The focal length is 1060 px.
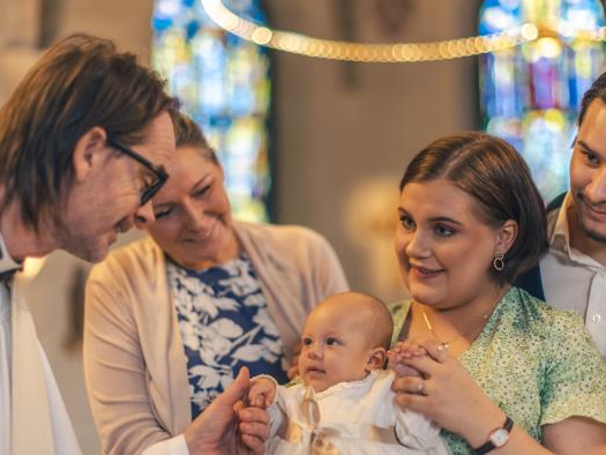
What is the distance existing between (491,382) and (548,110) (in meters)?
7.21

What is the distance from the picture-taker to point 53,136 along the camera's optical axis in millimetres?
2186

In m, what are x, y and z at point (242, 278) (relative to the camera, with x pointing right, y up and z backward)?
(-0.18, -0.16, -3.26)

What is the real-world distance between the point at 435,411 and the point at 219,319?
3.23 feet

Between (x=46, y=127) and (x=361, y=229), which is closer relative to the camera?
(x=46, y=127)

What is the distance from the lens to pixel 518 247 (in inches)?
103

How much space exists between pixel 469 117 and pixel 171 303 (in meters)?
6.72

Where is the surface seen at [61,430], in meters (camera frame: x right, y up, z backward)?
(-0.54, -0.46, -2.40)

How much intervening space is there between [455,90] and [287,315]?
664 cm

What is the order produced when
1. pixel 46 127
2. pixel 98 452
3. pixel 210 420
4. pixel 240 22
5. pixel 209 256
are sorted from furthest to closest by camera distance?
1. pixel 240 22
2. pixel 98 452
3. pixel 209 256
4. pixel 210 420
5. pixel 46 127

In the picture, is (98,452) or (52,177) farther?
(98,452)

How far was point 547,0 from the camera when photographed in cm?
930

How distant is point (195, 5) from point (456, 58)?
94.4 inches

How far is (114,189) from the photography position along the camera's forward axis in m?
2.30

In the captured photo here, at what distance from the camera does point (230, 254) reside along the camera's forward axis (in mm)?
3307

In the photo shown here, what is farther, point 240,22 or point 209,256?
point 240,22

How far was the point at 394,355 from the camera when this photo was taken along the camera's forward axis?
2416mm

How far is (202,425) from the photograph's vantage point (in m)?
2.59

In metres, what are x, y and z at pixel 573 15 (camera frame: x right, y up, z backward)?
(2.33, 1.83, -9.14)

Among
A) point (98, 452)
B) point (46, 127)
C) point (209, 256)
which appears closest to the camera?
point (46, 127)

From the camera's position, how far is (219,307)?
3.17 metres

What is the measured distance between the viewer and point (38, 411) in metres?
2.28

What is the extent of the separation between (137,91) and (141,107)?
0.12ft
